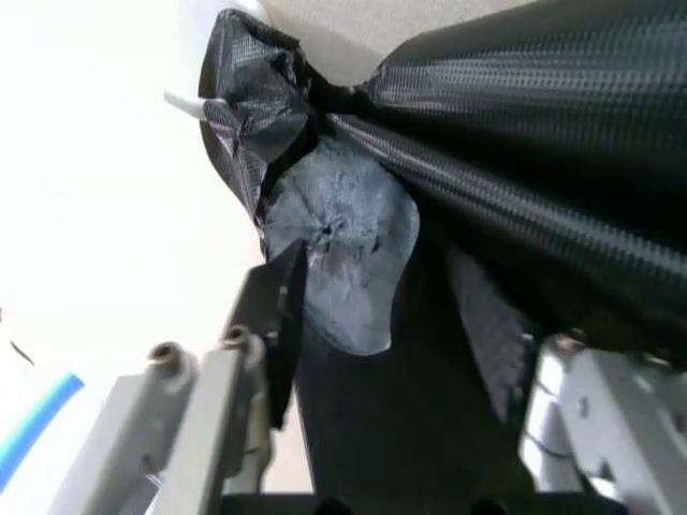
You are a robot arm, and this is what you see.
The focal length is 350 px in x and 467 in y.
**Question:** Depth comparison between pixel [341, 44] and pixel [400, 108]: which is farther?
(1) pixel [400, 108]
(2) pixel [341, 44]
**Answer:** (2)

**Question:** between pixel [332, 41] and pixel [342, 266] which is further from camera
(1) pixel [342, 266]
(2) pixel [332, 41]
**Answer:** (2)

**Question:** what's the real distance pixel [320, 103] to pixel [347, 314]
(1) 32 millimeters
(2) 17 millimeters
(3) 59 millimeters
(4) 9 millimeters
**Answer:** (3)

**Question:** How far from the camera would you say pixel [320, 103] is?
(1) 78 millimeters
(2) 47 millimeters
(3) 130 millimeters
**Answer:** (3)

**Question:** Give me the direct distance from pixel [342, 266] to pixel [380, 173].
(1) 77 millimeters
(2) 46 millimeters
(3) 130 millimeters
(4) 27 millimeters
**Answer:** (4)

